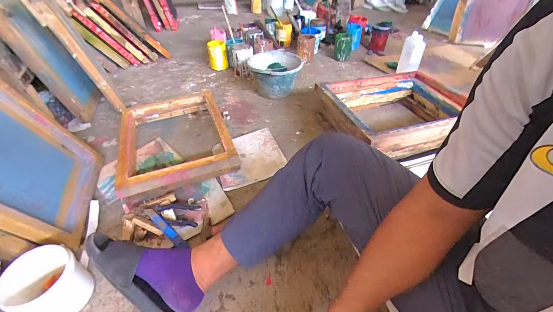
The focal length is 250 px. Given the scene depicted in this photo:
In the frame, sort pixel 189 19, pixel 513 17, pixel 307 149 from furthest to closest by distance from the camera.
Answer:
1. pixel 189 19
2. pixel 513 17
3. pixel 307 149

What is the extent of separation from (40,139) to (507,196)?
1005 millimetres

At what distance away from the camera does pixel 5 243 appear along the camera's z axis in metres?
0.540

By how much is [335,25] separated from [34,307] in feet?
5.695

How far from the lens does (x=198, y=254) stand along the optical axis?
56.4 cm

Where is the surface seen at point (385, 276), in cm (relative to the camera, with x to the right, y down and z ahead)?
(17.1, 18.9, 39.7)

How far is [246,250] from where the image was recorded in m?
0.553

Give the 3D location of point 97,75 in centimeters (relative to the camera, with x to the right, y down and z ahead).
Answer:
(-66.5, -30.0, 94.2)

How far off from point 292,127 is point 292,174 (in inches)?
19.16

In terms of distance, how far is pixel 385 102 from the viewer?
3.480 feet

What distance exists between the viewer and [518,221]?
24.2cm

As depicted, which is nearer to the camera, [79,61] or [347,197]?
[347,197]

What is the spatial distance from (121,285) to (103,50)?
46.93 inches

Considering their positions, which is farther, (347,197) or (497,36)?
(497,36)

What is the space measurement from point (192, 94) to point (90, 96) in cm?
40.9

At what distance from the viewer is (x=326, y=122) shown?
97.1 cm

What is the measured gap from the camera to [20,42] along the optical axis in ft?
2.581

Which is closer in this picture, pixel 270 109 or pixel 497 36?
pixel 270 109

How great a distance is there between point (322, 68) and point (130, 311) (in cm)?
118.5

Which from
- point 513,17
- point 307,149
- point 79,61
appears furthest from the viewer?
point 513,17

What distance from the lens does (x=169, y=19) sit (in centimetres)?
168.1

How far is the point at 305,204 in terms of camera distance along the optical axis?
0.527 meters

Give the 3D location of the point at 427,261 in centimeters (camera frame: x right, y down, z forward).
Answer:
(22.7, 15.8, 38.2)
